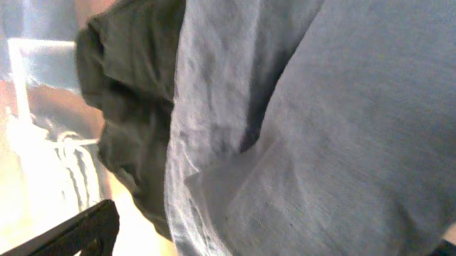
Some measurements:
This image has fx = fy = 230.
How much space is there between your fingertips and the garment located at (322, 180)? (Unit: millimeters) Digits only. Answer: 41
